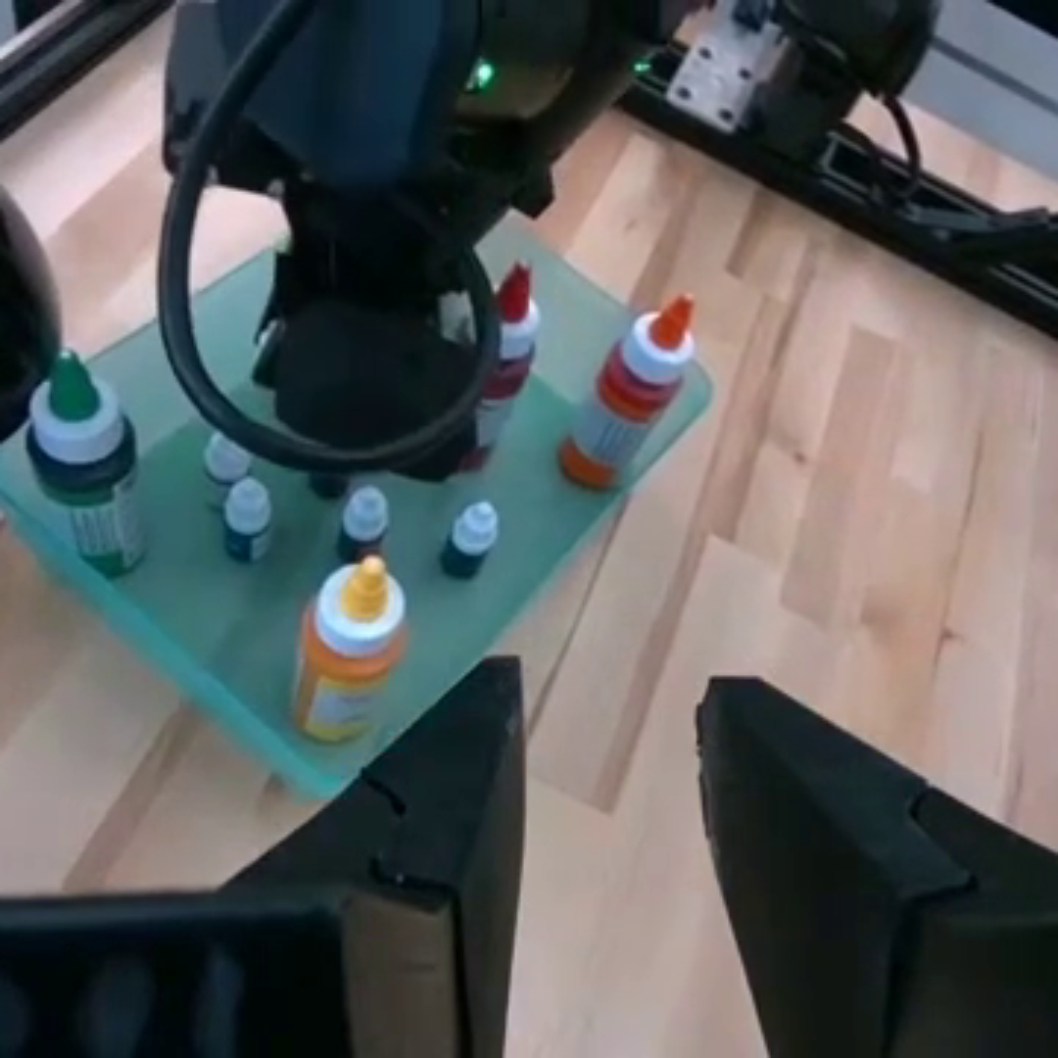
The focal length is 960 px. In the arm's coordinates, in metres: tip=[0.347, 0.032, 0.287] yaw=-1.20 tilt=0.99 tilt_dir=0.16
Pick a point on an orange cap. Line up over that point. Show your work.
Orange cap: pixel (674, 321)
Going straight down, the gripper lands at: (331, 1030)
Error right in the picture ~ 0.092 m
Error up in the picture ~ 0.245 m
Picture right, in the arm's axes = (cos(yaw), sin(yaw)) = (cos(-1.20), sin(-1.20)) = (0.362, -0.932)
Picture up, in the arm's axes = (-sin(yaw), cos(yaw)) = (0.932, 0.362)
Move = error right * picture right + error up * picture up = 0.092 * (0.362, -0.932) + 0.245 * (0.932, 0.362) = (0.262, 0.003) m
Target = tip + move = (0.347, 0.032) + (0.262, 0.003) = (0.609, 0.035) m
Distance to move = sqrt(0.262**2 + 0.003**2) = 0.262 m
Lined up already (within 0.02 m)? 0.262 >= 0.02, so no
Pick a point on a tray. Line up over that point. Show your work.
Tray: pixel (559, 530)
Going straight down, the gripper lands at: (331, 1030)
Error right in the picture ~ 0.079 m
Error up in the picture ~ 0.215 m
Picture right, in the arm's axes = (cos(yaw), sin(yaw)) = (cos(-1.20), sin(-1.20)) = (0.362, -0.932)
Picture up, in the arm's axes = (-sin(yaw), cos(yaw)) = (0.932, 0.362)
Move = error right * picture right + error up * picture up = 0.079 * (0.362, -0.932) + 0.215 * (0.932, 0.362) = (0.229, 0.004) m
Target = tip + move = (0.347, 0.032) + (0.229, 0.004) = (0.576, 0.036) m
Distance to move = sqrt(0.229**2 + 0.004**2) = 0.229 m
Lined up already (within 0.02 m)? 0.229 >= 0.02, so no
